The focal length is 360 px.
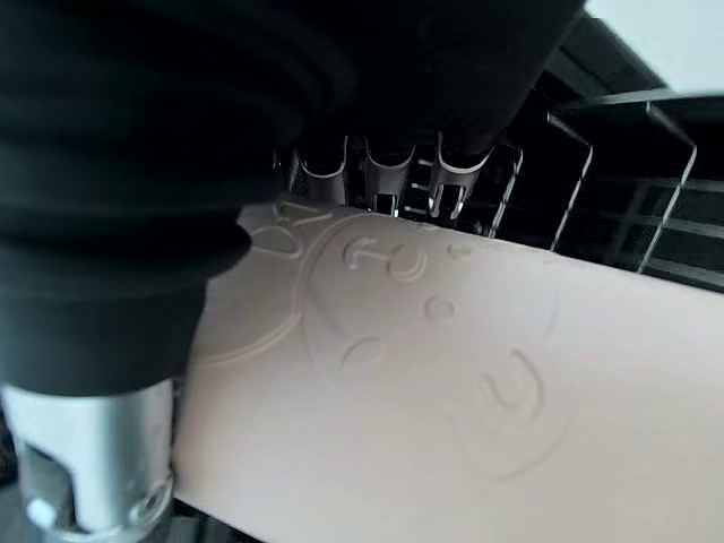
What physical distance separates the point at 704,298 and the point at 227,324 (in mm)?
117

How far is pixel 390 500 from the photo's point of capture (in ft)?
0.270

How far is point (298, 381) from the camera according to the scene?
0.090 meters

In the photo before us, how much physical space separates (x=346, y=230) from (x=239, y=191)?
0.040 metres

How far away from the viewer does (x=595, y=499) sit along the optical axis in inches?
3.01

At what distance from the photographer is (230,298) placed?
9.6cm

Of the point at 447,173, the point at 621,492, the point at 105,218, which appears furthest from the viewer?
the point at 447,173

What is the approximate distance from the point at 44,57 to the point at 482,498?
0.105m

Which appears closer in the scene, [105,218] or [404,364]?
[105,218]

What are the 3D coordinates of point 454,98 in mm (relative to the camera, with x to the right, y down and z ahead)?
(23, -40, 74)

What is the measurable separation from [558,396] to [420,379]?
0.102 ft

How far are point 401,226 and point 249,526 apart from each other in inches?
3.29

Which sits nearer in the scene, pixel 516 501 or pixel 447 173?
pixel 516 501

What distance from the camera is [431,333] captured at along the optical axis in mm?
89

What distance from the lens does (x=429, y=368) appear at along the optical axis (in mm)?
87

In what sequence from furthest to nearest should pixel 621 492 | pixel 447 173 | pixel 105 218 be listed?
pixel 447 173, pixel 621 492, pixel 105 218

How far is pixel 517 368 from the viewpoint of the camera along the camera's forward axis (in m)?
0.085

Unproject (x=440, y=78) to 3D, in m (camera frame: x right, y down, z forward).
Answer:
(0.018, -0.041, 0.068)

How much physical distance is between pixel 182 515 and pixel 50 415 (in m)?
0.056

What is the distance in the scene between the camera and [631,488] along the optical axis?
76 mm

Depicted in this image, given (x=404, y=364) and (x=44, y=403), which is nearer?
(x=44, y=403)

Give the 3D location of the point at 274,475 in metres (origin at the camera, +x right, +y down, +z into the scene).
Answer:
(-0.017, 0.045, 0.087)

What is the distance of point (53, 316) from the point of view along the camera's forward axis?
0.179ft
